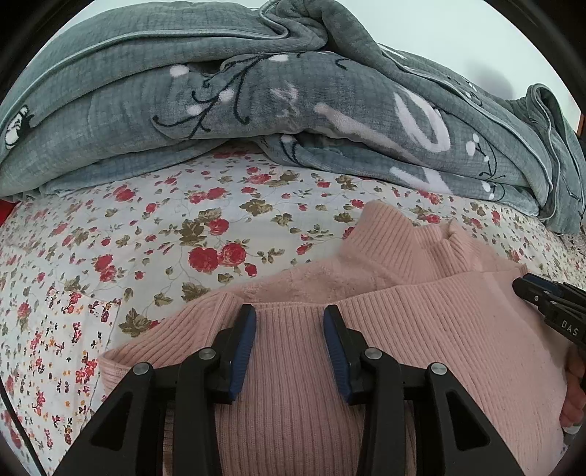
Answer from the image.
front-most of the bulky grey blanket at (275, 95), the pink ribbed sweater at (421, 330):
pink ribbed sweater
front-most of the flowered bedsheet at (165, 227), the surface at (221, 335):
surface at (221, 335)
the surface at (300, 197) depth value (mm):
201
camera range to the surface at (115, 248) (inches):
5.8
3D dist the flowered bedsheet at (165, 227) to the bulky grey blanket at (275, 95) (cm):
15.1
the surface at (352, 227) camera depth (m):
0.181
